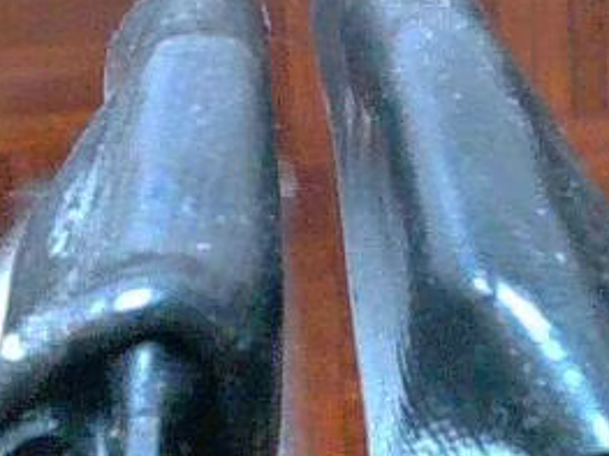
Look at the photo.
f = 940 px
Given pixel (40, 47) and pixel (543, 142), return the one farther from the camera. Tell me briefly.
Pixel (40, 47) is the farther one.
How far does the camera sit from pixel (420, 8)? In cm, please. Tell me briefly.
Roughly 7.4 centimeters from the viewpoint.
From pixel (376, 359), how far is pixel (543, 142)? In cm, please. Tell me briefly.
Best guess: 2.1 centimeters.
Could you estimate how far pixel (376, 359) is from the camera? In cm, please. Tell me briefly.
Depth: 7.3 centimeters.
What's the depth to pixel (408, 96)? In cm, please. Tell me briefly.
I'd say 6.7 centimeters.
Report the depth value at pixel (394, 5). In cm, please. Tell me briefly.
That's 7.5 centimeters.
